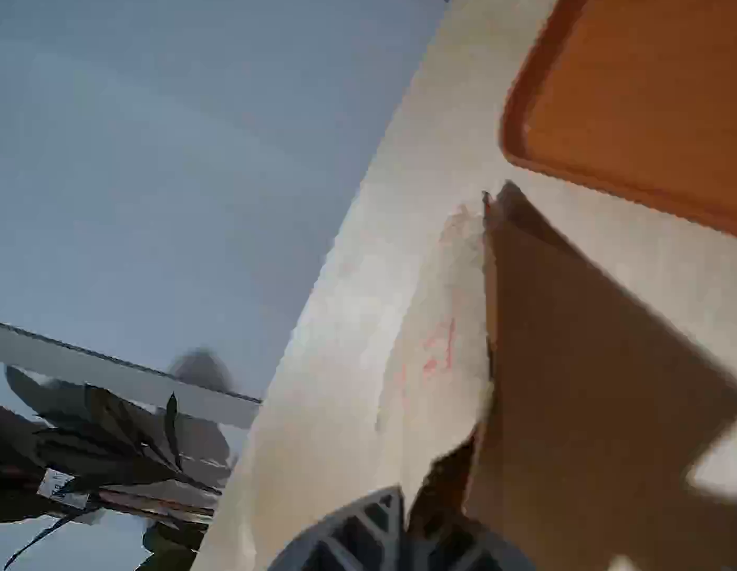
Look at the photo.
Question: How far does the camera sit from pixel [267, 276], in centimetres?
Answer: I'd say 161.1 cm.

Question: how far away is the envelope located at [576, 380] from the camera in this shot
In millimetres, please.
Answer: 151 mm or so.

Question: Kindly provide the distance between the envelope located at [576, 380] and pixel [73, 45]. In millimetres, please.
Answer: Around 1390 mm.

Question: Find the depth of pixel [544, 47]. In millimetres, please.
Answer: I'd estimate 220 mm.

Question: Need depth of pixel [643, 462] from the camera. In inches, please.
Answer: The depth is 4.7 in.

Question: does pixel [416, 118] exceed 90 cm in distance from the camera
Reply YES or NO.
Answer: NO

